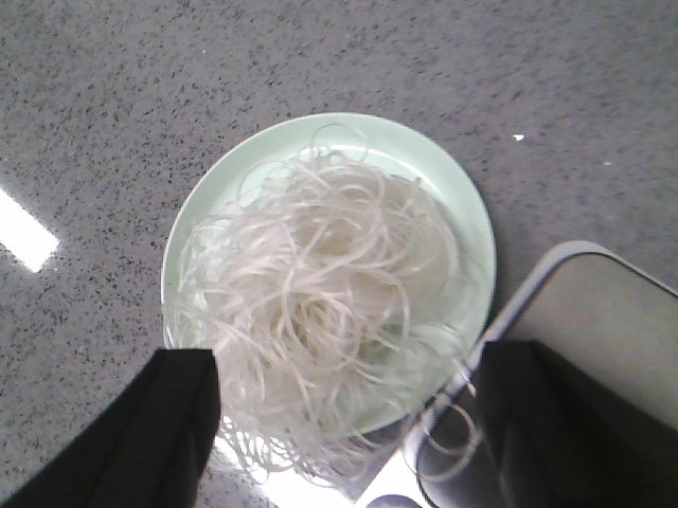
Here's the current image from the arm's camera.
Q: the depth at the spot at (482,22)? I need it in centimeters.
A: roughly 33.8 cm
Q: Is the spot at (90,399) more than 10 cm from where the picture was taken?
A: yes
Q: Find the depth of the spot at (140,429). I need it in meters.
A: roughly 0.081 m
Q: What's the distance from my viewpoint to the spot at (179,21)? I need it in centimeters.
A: roughly 38.0 cm
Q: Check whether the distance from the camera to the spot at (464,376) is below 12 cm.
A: no
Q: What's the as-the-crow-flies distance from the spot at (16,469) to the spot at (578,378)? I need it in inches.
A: roughly 12.6 in
